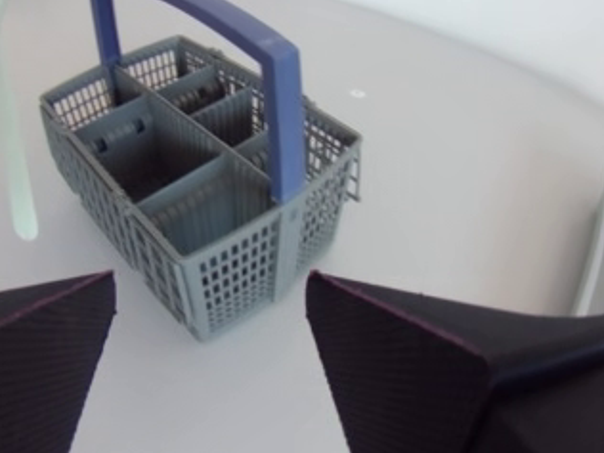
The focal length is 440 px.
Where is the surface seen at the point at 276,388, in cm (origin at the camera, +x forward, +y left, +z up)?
(29.2, 1.4, -11.5)

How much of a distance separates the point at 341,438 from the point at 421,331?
241 mm

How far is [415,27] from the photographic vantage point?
67.2 centimetres

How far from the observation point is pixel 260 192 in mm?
271

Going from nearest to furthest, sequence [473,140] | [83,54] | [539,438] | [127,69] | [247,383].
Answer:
[539,438] < [247,383] < [127,69] < [473,140] < [83,54]

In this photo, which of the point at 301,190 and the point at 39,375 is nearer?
the point at 39,375

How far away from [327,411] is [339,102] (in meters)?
0.359

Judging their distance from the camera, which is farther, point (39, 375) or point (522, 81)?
point (522, 81)

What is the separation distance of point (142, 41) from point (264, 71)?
518 millimetres

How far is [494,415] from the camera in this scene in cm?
5.1

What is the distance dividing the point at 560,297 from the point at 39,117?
2.026ft

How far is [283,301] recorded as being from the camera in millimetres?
337

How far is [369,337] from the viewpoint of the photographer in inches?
3.34

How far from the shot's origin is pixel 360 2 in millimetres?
721

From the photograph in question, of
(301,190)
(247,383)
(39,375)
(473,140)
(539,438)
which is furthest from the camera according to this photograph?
(473,140)

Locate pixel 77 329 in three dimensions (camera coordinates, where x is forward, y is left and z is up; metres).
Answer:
(0.083, 0.047, -0.024)

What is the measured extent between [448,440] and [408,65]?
59.7cm

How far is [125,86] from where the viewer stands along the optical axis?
339 millimetres

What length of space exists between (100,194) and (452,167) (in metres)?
0.351

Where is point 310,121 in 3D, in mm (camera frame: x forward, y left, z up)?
(305, -7, 75)

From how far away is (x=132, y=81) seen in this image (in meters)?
0.326

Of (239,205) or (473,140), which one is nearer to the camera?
(239,205)

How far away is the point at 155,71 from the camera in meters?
0.375
